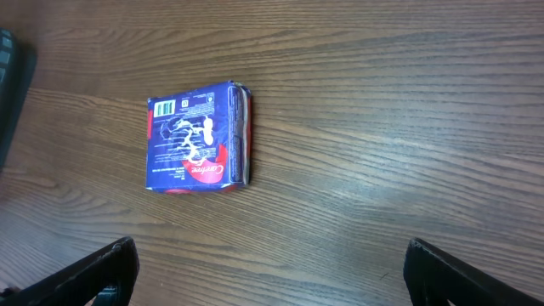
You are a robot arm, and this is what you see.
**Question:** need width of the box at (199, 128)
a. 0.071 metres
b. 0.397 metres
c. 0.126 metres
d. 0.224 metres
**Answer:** c

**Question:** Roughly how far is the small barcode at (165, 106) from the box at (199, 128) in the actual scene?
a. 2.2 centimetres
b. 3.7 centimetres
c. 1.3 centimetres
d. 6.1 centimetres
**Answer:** d

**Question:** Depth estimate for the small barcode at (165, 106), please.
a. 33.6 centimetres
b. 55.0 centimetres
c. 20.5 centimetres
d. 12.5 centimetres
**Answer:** a

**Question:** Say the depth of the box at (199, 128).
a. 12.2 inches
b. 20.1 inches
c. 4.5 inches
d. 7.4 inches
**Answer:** a

